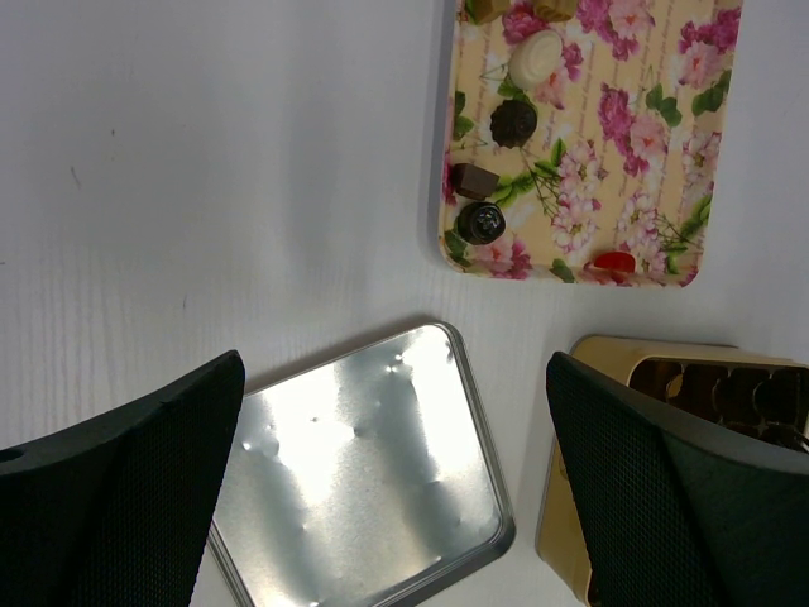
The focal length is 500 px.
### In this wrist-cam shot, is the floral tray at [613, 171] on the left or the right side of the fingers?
From what I can see, right.

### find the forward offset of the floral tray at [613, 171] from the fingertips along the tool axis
Still 20.9 centimeters.

